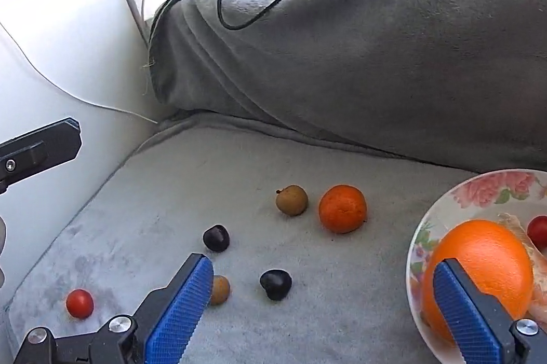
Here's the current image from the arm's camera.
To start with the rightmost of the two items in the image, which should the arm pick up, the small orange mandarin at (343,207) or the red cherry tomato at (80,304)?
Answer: The small orange mandarin
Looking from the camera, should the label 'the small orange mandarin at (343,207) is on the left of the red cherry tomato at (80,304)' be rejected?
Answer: Yes
